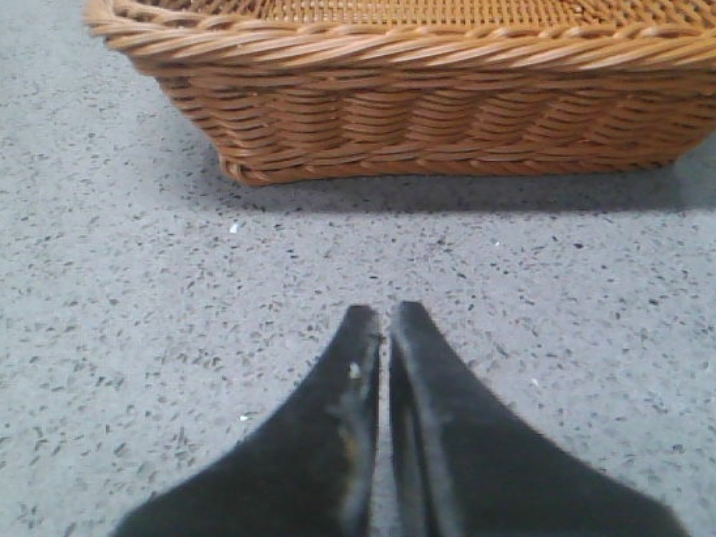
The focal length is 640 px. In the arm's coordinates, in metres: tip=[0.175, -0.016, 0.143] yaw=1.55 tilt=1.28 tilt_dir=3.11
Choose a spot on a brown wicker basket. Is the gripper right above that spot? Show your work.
Brown wicker basket: pixel (461, 106)
Going straight down, the gripper lands at: (369, 496)
Error right in the image ~ 0.025 m
Error up in the image ~ 0.107 m
Image right, in the arm's axes = (cos(yaw), sin(yaw)) = (cos(1.55), sin(1.55)) = (0.021, 1.000)
Image up, in the arm's axes = (-sin(yaw), cos(yaw)) = (-1.000, 0.021)
Move = error right * image right + error up * image up = 0.025 * (0.021, 1.000) + 0.107 * (-1.000, 0.021) = (-0.106, 0.027) m
Goal = tip + move = (0.175, -0.016) + (-0.106, 0.027) = (0.069, 0.011) m
Length of the move = sqrt((-0.106)**2 + 0.027**2) = 0.109 m
Lined up (within 0.02 m)? 0.109 >= 0.02, so no
